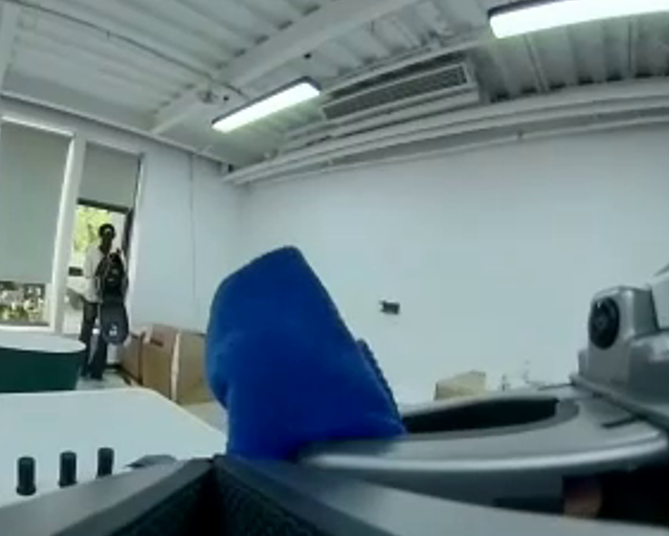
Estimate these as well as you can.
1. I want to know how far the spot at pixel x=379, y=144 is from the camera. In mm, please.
3319 millimetres
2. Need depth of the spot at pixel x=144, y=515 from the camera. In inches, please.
2.5 inches
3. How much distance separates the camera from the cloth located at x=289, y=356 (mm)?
111 millimetres
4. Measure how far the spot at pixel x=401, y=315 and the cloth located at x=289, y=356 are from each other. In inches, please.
132.9 inches
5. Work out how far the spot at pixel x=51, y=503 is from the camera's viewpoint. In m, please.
0.054 metres
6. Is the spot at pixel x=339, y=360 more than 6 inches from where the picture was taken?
No
